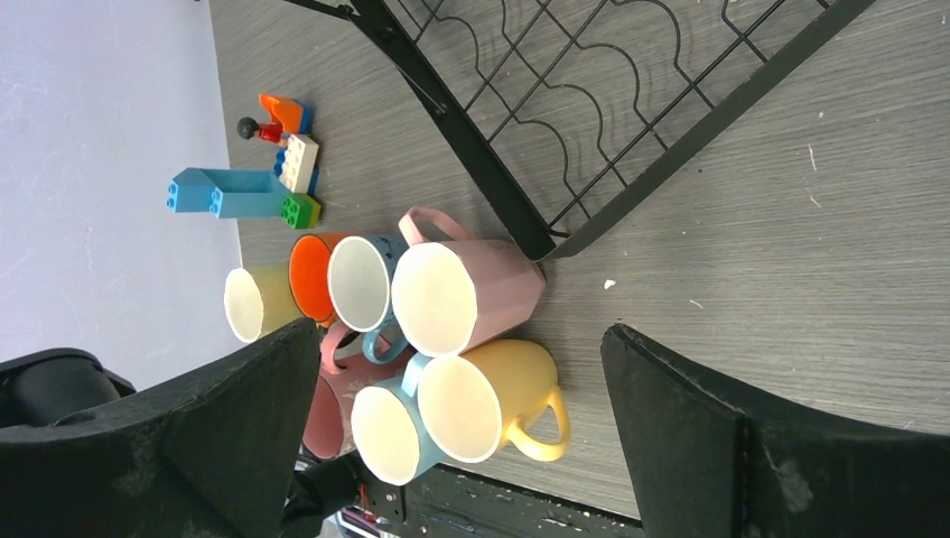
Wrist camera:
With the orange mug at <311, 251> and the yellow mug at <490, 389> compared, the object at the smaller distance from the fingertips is the yellow mug.
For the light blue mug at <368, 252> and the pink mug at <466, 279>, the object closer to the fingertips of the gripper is the pink mug.
